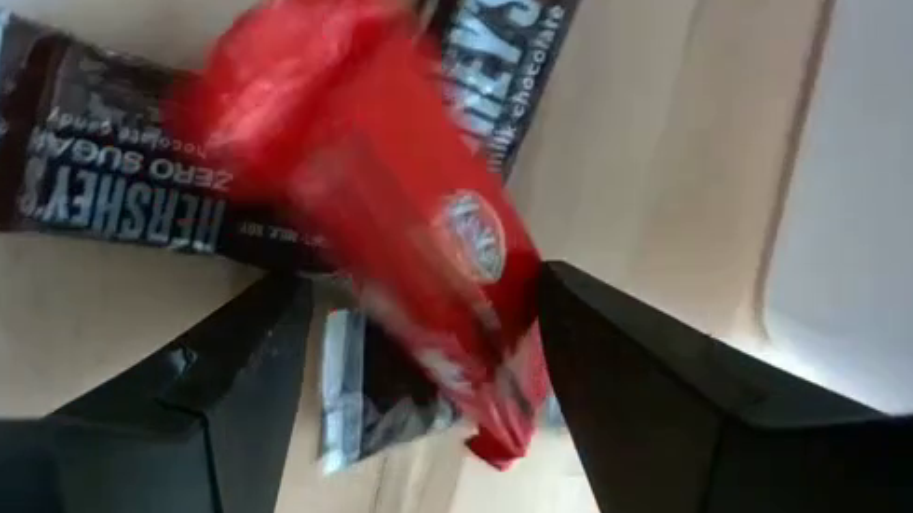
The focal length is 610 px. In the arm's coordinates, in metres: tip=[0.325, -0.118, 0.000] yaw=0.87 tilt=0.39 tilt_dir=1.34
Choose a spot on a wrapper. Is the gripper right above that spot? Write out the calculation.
Wrapper: at (485, 364)
Where the gripper would land: (436, 294)
Error right in the image ≈ 0.001 m
Error up in the image ≈ -0.006 m
Image right, in the arm's axes = (cos(yaw), sin(yaw)) = (cos(0.87), sin(0.87)) = (0.645, 0.764)
Image up, in the arm's axes = (-sin(yaw), cos(yaw)) = (-0.764, 0.645)
Move = error right × image right + error up × image up = 0.001 × (0.645, 0.764) + (-0.006) × (-0.764, 0.645) = (0.005, -0.003) m
New position = tip + move = (0.325, -0.118) + (0.005, -0.003) = (0.330, -0.121) m
Length of the move = √(0.005² + (-0.003)²) = 0.006 m
Lined up (within 0.02 m)? 0.006 < 0.02, so yes
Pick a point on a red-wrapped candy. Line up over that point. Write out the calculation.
Red-wrapped candy: at (382, 180)
Where the gripper would land: (436, 294)
Error right in the image ≈ -0.017 m
Error up in the image ≈ 0.025 m
Image right, in the arm's axes = (cos(yaw), sin(yaw)) = (cos(0.87), sin(0.87)) = (0.645, 0.764)
Image up, in the arm's axes = (-sin(yaw), cos(yaw)) = (-0.764, 0.645)
Move = error right × image right + error up × image up = -0.017 × (0.645, 0.764) + 0.025 × (-0.764, 0.645) = (-0.030, 0.003) m
New position = tip + move = (0.325, -0.118) + (-0.030, 0.003) = (0.295, -0.115) m
Length of the move = √((-0.030)² + 0.003²) = 0.030 m
Lined up before moving (within 0.02 m)? 0.030 ≥ 0.02, so no
